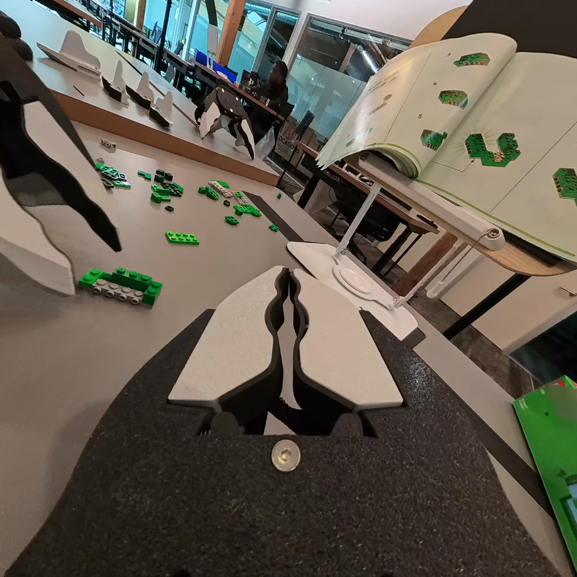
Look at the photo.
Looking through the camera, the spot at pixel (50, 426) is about 4 in away.
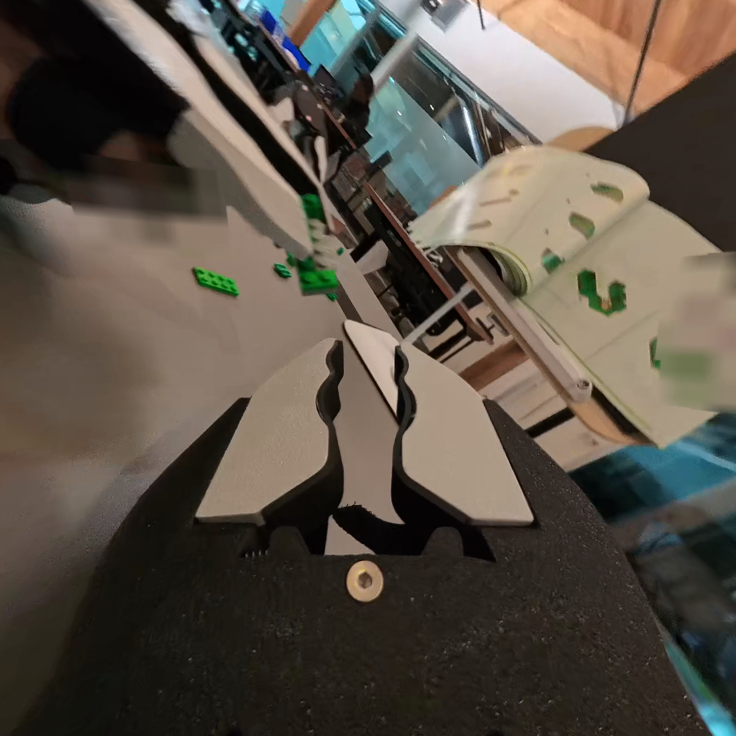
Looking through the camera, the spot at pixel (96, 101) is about 4 in away.
